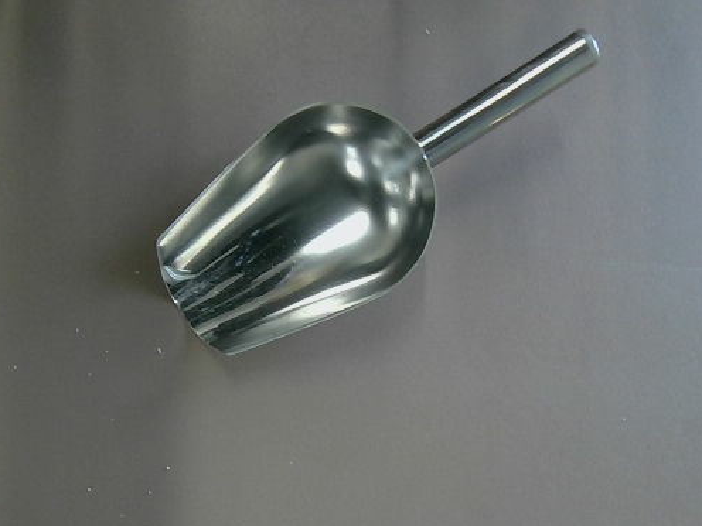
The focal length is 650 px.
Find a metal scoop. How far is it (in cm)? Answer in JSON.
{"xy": [306, 228], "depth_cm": 32.9}
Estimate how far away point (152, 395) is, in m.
0.35
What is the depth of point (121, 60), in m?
0.35
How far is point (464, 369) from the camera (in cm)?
36.0
